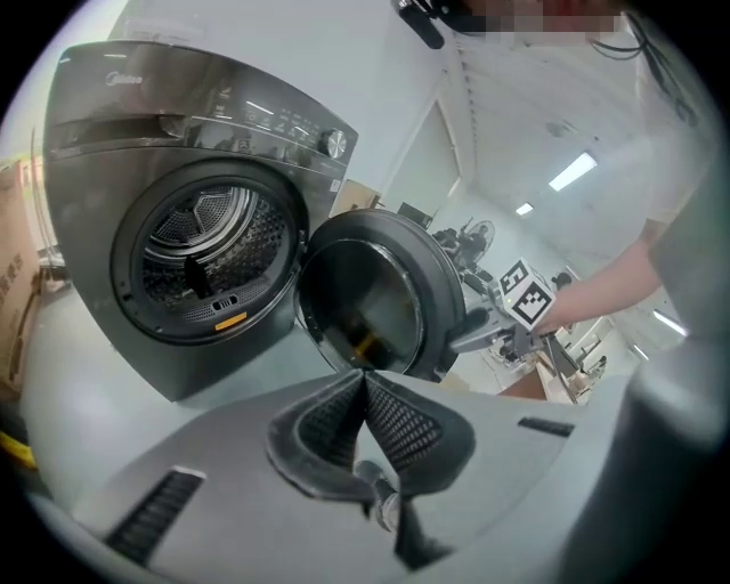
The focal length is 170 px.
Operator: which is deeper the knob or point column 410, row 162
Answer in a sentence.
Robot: I'd go with point column 410, row 162.
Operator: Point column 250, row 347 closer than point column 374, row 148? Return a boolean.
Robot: true
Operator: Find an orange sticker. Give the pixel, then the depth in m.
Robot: column 228, row 324, 0.43 metres
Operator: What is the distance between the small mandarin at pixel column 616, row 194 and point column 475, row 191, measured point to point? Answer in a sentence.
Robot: I can't tell, because I don't see any small mandarin.
